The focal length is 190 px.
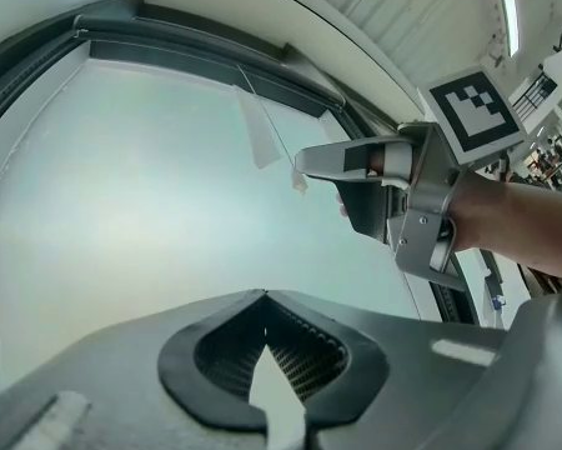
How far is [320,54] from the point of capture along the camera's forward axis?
0.966m

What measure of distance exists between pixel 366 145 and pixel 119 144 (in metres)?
0.311

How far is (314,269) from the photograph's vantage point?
0.952 feet

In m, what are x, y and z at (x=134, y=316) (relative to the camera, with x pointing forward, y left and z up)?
(0.146, 0.138, -0.094)

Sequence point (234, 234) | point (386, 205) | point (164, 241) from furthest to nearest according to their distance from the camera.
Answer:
point (234, 234), point (164, 241), point (386, 205)

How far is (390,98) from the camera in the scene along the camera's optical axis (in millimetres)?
1477

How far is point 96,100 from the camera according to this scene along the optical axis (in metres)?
0.193

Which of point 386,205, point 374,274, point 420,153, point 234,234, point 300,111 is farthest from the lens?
point 300,111

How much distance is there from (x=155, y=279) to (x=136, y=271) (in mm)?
21

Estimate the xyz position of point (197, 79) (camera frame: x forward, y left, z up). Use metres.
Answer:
(0.353, 0.200, 0.356)

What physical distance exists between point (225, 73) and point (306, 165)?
41.5 centimetres

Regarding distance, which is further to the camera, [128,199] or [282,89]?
[282,89]

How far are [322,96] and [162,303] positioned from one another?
669 mm

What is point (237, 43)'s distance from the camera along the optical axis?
28.29 inches

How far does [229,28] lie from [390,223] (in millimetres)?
1230

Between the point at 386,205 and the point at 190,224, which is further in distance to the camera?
the point at 190,224

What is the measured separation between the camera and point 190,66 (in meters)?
0.324

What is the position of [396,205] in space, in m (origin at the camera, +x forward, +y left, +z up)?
(0.161, -0.106, 0.015)

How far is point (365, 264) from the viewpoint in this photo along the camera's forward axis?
0.368m

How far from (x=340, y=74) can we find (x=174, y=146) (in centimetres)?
149.4

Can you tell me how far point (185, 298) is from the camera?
181 millimetres

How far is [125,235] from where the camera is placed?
0.554 ft
